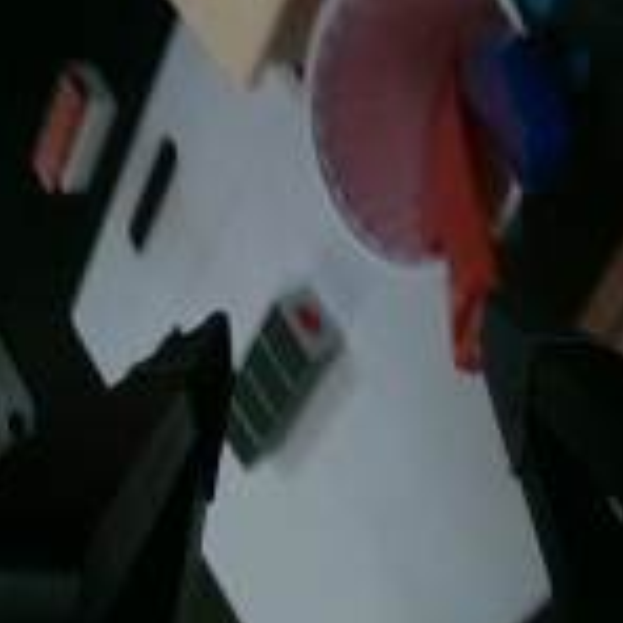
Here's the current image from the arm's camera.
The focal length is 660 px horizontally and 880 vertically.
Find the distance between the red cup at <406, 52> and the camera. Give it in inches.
I'd estimate 11.4 inches.
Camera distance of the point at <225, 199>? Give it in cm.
Roughly 45.3 centimeters.
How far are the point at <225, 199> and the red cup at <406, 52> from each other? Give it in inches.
Around 7.7 inches.
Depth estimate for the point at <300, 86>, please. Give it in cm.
Maybe 39.8 centimeters.
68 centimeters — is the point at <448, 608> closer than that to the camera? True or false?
true
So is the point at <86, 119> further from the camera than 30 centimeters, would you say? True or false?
true
